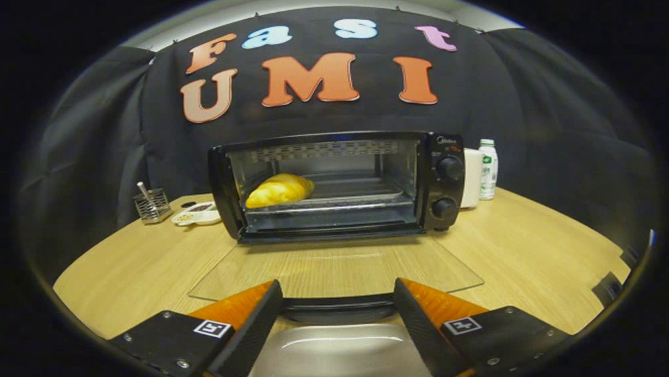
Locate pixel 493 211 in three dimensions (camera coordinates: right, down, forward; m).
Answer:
(0.373, 0.052, 0.414)

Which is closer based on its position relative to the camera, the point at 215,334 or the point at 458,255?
the point at 215,334

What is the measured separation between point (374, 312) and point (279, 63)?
0.963 metres

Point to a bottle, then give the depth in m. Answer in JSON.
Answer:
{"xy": [488, 168], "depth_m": 0.460}

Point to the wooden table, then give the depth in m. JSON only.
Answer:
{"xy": [520, 240], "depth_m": 0.272}

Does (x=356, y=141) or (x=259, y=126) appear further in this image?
(x=259, y=126)

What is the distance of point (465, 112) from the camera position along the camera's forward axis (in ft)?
2.529

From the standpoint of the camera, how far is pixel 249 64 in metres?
0.744

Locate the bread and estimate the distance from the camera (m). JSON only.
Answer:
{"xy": [278, 190], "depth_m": 0.299}

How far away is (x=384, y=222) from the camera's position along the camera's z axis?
32.8 cm

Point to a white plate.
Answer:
[339, 361]

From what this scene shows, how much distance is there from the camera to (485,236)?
30.9 cm

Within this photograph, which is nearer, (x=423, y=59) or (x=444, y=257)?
(x=444, y=257)

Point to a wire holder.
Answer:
(152, 205)

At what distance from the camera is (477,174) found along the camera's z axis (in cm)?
40.9

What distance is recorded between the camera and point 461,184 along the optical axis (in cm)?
28.9

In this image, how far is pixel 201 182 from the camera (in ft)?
2.967

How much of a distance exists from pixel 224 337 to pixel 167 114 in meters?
1.200

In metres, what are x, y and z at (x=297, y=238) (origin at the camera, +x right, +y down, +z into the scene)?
(-0.056, 0.086, 0.321)

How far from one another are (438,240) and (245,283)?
297mm

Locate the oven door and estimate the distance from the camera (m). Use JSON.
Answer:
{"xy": [332, 270], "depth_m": 0.264}

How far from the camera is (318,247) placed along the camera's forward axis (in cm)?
33.0

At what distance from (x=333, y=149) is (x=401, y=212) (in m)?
0.149
